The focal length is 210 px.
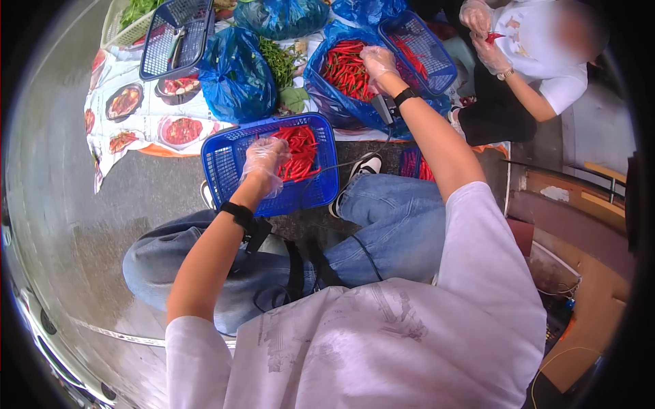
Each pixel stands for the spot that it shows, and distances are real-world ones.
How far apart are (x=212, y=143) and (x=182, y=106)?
0.301 m

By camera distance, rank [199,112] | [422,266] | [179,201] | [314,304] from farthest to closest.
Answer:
[179,201] → [199,112] → [422,266] → [314,304]

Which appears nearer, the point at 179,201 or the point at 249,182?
the point at 249,182

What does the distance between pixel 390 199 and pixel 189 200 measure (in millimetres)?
673

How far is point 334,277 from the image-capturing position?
1.501 ft

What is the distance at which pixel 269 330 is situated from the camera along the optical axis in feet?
0.869

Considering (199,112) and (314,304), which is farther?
(199,112)

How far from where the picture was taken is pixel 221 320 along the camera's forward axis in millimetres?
328

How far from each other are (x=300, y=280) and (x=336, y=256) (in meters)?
0.101

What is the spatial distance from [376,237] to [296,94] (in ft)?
1.745

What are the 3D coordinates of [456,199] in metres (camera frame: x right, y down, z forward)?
(0.187, -0.007, 0.247)

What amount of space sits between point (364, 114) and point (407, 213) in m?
0.362

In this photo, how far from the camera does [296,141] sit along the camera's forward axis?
57.7cm

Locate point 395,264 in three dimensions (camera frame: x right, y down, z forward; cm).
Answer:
(15.0, 12.0, 39.5)

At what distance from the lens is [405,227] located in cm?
40.9

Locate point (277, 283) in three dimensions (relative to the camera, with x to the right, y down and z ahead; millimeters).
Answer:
(-89, 163, 407)

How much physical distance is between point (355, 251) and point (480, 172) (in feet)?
1.005

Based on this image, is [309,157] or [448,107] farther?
[448,107]

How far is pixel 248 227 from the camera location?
35.0cm

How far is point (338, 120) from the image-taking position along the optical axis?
0.653m

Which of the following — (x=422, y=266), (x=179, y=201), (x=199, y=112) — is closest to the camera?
(x=422, y=266)

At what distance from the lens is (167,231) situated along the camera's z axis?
1.140ft

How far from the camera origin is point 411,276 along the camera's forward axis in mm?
377
